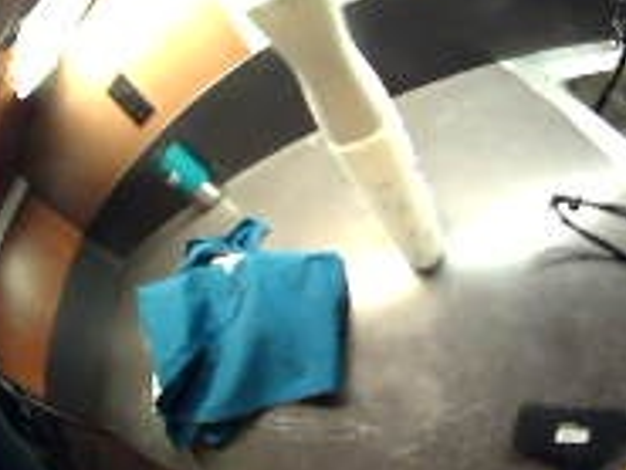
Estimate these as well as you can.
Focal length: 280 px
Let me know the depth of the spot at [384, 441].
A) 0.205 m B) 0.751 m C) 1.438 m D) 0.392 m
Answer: A)
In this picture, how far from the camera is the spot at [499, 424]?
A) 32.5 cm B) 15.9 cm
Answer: B)
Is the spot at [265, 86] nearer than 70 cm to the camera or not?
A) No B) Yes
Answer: B)
